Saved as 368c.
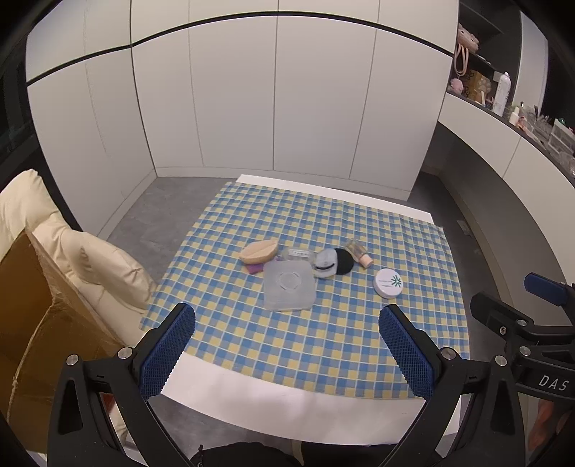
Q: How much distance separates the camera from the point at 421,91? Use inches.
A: 30.8 inches
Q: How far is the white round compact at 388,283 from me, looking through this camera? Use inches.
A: 13.9 inches
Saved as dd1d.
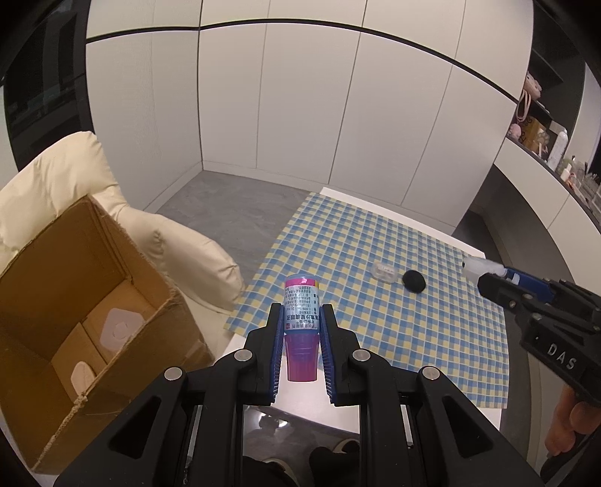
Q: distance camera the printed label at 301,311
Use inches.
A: 4.5 inches
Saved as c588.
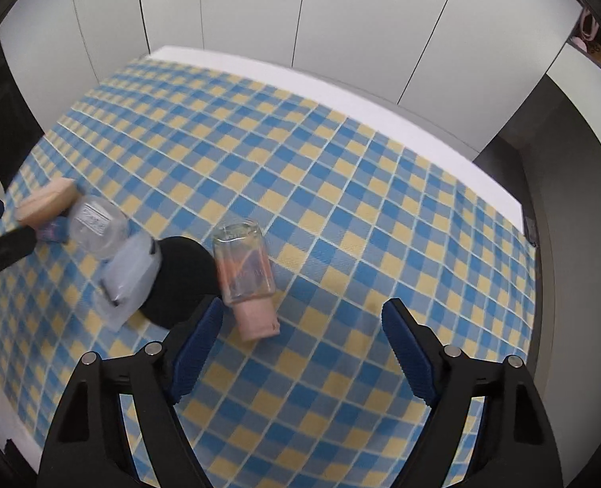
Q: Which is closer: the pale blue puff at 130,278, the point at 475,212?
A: the pale blue puff at 130,278
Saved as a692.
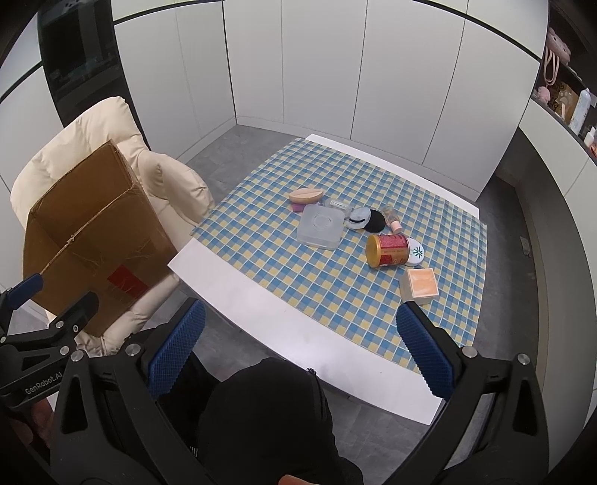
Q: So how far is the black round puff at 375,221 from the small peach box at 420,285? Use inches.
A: 6.5 inches
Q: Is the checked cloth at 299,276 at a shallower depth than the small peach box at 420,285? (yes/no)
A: no
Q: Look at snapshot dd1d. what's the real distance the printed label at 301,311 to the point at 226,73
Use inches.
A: 55.6 inches
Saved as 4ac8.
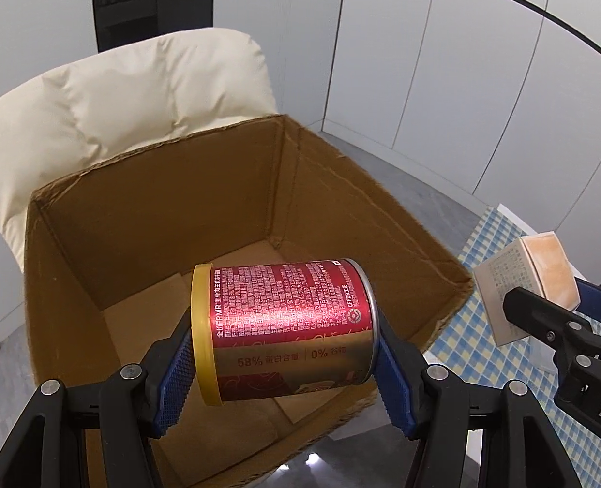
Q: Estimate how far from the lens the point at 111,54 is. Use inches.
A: 12.5 inches
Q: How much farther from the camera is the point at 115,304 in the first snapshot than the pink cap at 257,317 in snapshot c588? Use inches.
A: 9.6 inches
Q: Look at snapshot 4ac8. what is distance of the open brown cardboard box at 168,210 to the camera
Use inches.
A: 12.4 inches
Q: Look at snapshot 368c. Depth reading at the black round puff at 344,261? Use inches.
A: 15.2 inches
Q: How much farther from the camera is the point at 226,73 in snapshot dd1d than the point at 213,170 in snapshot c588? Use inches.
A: 31.6 inches
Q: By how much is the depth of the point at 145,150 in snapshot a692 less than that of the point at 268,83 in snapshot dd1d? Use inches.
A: 17.8 inches
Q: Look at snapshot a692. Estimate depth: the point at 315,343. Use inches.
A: 12.6 inches
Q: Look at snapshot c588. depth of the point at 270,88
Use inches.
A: 8.1 inches
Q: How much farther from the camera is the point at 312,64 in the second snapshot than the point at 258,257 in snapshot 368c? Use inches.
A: 19.8 inches
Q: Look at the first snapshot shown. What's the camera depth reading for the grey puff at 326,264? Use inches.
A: 14.6 inches
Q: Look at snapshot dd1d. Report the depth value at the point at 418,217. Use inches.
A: 52.4 inches
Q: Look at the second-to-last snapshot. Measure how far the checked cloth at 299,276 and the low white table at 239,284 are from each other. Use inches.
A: 4.1 inches
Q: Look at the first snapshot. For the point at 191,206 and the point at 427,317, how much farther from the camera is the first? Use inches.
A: 34.3 inches
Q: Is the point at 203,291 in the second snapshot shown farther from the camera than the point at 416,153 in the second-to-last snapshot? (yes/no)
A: no
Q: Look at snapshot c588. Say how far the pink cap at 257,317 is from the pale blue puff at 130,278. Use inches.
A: 2.7 inches
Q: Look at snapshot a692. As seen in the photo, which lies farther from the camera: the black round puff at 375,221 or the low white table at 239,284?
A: the black round puff
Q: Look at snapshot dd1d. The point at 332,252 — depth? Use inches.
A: 18.4 inches
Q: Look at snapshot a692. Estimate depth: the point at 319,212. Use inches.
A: 17.2 inches
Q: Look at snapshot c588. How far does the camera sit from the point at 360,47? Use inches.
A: 26.1 inches
